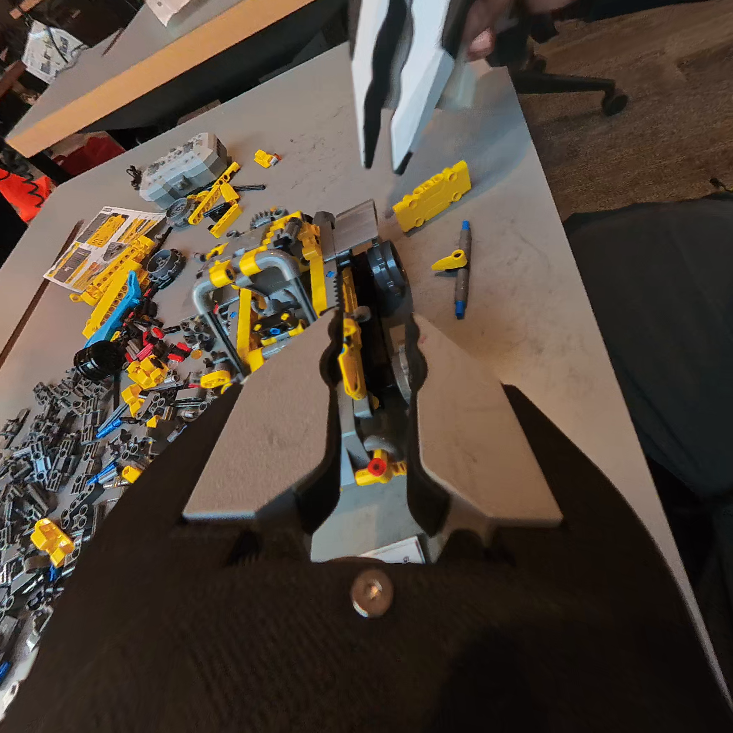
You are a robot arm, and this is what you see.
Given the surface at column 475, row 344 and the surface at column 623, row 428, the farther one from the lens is the surface at column 475, row 344.
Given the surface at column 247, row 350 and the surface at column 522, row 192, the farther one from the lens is the surface at column 522, row 192.
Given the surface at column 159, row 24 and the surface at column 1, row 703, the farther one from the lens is the surface at column 159, row 24.
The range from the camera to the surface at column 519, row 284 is 20.2 centimetres.
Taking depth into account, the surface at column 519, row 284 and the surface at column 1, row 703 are 39.1 centimetres apart.
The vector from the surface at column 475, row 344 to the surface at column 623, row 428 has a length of 7.8 centimetres.
